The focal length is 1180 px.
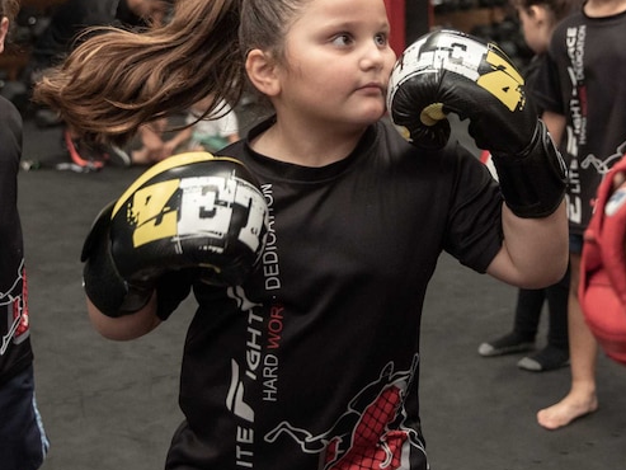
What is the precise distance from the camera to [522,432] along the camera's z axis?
9.96 ft

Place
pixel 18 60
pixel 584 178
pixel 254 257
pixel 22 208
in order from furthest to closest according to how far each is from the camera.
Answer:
pixel 18 60
pixel 22 208
pixel 584 178
pixel 254 257

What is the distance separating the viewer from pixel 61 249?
481cm

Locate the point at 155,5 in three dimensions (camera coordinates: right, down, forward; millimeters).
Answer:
(-339, -495, 2557)

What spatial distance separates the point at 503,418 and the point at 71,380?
1236 millimetres

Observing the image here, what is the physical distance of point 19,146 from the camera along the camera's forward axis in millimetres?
2290

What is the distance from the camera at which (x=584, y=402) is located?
3.11 metres

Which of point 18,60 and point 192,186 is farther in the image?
point 18,60

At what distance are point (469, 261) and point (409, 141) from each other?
18 cm

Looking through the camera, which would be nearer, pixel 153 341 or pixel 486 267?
pixel 486 267

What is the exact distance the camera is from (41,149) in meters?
6.74

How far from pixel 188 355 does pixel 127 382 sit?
1920 mm

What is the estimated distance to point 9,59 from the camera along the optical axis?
7.94 meters

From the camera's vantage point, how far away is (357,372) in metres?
1.48

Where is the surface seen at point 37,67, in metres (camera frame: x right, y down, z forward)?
(-1.59, -0.97, 6.91)

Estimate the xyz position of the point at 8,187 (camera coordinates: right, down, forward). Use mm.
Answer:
(-561, -89, 2225)

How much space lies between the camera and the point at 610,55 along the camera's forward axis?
2895mm

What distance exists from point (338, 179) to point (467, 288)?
111 inches

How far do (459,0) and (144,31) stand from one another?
779cm

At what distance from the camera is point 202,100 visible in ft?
5.83

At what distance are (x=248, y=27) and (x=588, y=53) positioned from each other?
1.56 meters

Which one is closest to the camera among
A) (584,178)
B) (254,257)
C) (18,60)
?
(254,257)
